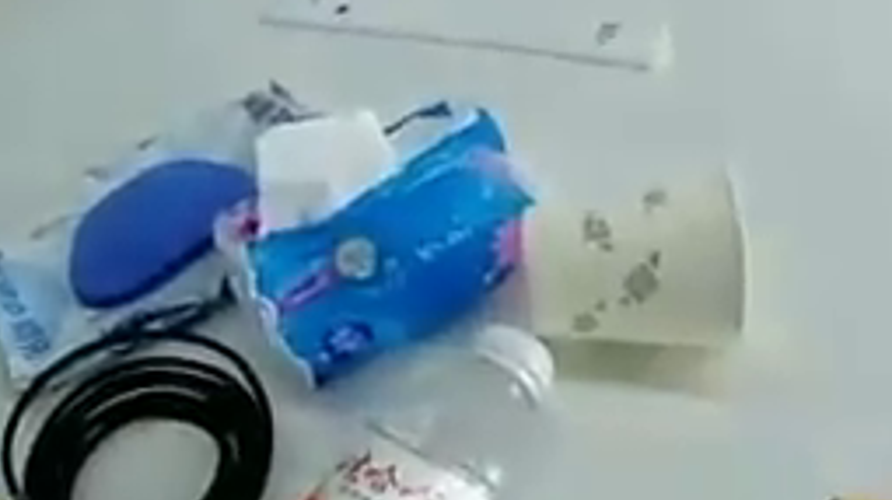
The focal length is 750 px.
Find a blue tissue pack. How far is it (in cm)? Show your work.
Pixel: (351, 284)
Edge pixels: (261, 316), (513, 172)
Size in pixels = √((513 - 261)² + (316 - 172)²) = 290 px
Real size ≈ 13.0 cm
Depth = focal length × real size / size in pixels = 750 × 13.0 / 290 = 33.6 cm
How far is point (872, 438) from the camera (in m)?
0.246
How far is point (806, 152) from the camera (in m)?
0.375
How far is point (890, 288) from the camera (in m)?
0.298
